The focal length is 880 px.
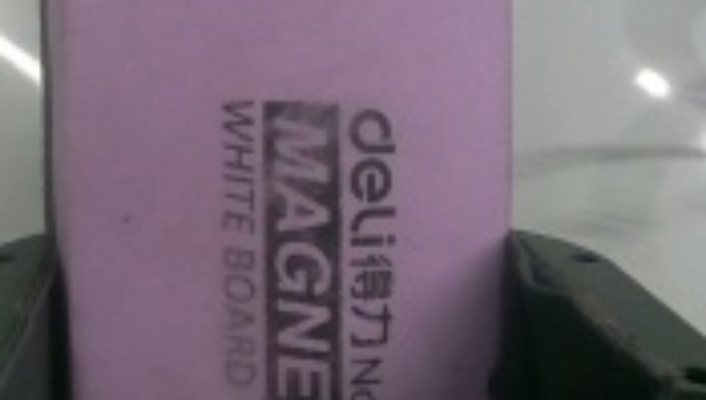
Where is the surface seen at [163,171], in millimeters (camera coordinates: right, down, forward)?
(-19, -3, 85)

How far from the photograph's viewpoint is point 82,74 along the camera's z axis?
83 mm

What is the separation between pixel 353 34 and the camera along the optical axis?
0.091m

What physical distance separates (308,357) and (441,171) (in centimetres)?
2.4

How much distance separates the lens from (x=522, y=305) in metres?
0.094

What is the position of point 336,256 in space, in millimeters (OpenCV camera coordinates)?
(-2, 6, 90)

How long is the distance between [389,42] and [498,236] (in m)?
0.024

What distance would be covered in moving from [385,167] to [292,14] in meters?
0.018

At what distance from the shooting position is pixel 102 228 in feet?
0.274

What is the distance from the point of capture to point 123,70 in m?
0.084

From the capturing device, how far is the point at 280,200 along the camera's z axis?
0.290ft

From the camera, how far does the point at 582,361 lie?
8.4 centimetres

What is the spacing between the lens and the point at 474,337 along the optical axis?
0.314 feet

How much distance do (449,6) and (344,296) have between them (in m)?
0.032

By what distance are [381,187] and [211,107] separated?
19 millimetres

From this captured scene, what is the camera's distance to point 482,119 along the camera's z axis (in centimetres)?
9.6

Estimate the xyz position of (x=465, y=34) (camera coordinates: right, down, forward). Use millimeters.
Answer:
(11, -17, 95)
